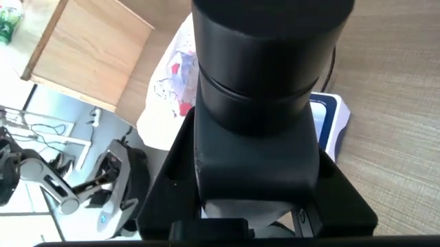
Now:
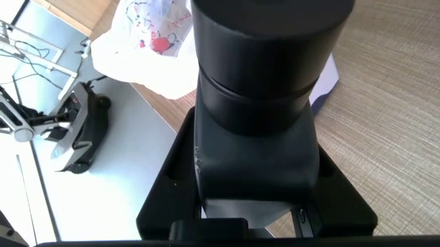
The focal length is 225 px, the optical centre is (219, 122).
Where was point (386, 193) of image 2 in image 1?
[421, 199]
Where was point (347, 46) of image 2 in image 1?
[348, 85]
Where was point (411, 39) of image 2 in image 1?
[397, 72]
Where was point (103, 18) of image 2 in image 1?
[125, 95]
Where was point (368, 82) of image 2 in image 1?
[375, 111]
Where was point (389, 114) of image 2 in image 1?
[401, 133]
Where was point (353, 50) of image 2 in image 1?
[354, 87]
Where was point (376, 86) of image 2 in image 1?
[382, 113]
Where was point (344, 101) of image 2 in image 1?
[361, 129]
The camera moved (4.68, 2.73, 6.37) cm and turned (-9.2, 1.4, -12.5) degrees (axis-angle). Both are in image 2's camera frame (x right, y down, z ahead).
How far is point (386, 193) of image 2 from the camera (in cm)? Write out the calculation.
Match in image 1: (421, 199)
Lens distortion: small
Corrected for the turn = (421, 199) rotated by (9.2, -1.4, 12.5) degrees = (385, 197)
Parallax in y = 197 − 193 = 4 px, too small to triangulate
Depth ≈ 22.6 cm
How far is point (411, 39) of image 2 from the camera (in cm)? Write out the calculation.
Match in image 1: (397, 72)
Lens distortion: small
Corrected for the turn = (397, 72) rotated by (9.2, -1.4, 12.5) degrees = (405, 75)
Parallax in y = 75 − 39 = 36 px
Pixels from centre = 75 − 122 = -47 px
Depth = (focal length × move down − pixels from centre × move ahead) ÷ parallax = (225 × 2.73 − (-47) × 6.37) ÷ 36 = (614.25 − (-299.39)) ÷ 36 = 913.64 ÷ 36 = 25.4 cm
